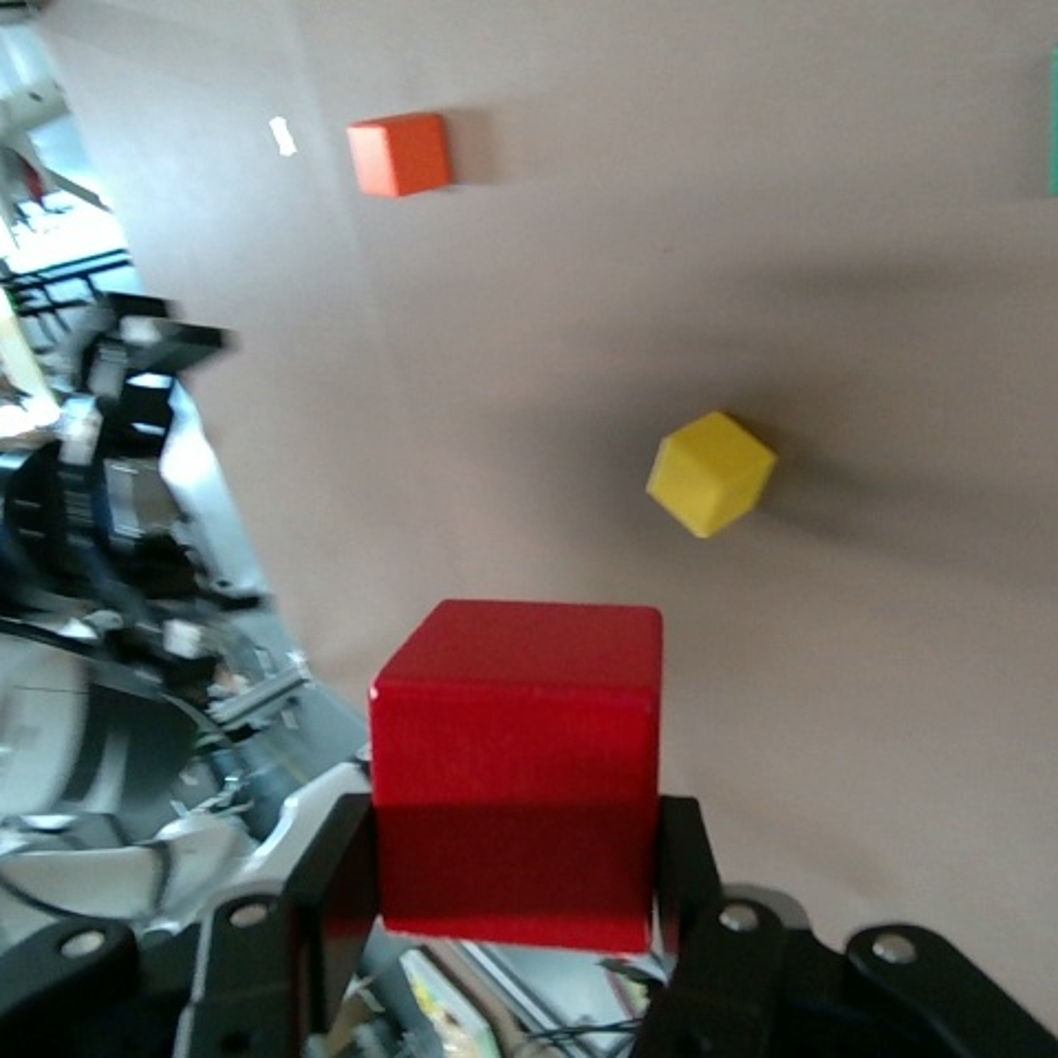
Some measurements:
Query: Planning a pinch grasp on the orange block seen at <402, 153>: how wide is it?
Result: 7 cm
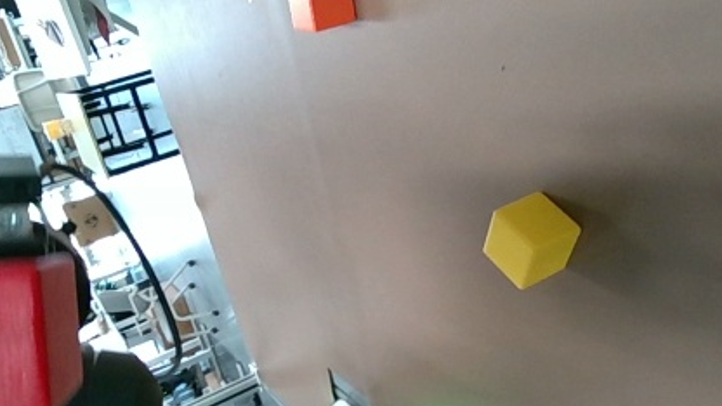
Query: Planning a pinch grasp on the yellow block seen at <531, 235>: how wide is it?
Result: 7 cm
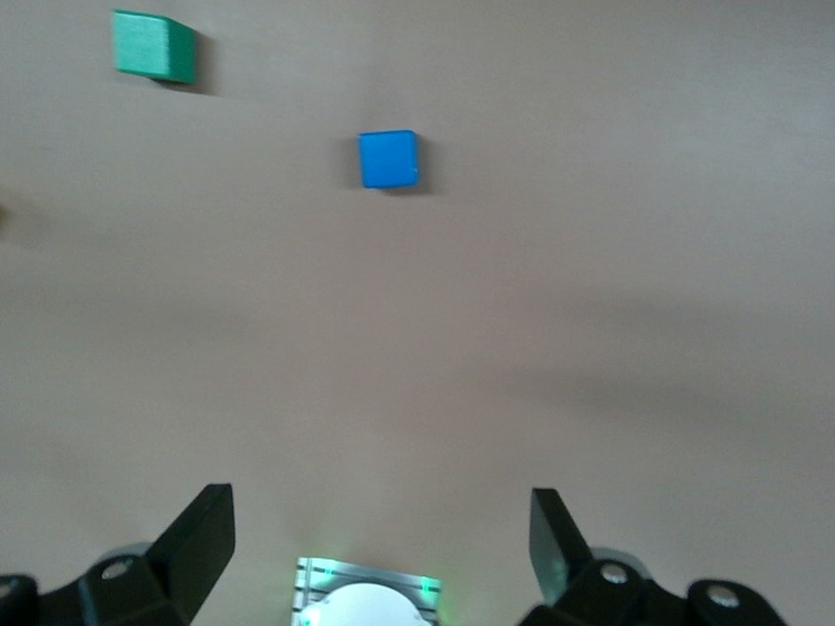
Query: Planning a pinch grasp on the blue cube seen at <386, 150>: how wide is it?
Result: 5 cm
